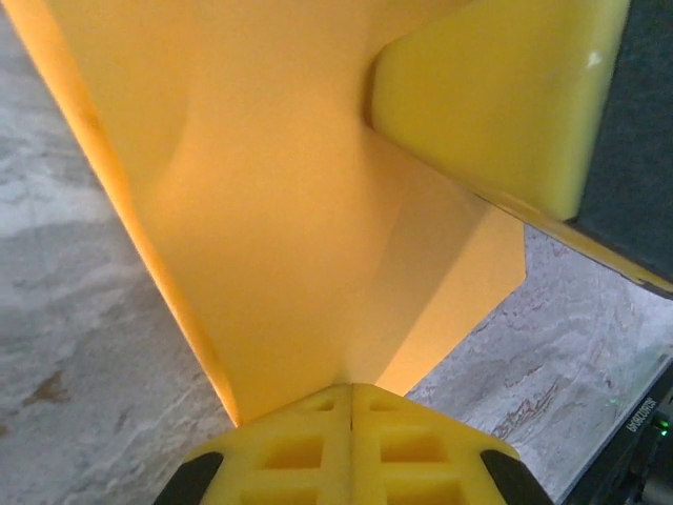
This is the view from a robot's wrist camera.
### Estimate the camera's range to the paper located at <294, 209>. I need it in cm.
I'd estimate 7.1 cm.

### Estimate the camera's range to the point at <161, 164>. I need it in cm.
I'd estimate 5.6 cm.

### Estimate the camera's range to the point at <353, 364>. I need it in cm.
I'd estimate 9.0 cm.

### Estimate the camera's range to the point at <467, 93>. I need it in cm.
I'd estimate 6.1 cm.

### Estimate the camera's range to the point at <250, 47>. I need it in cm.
I'd estimate 6.0 cm.

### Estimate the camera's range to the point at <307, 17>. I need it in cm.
I'd estimate 6.5 cm.

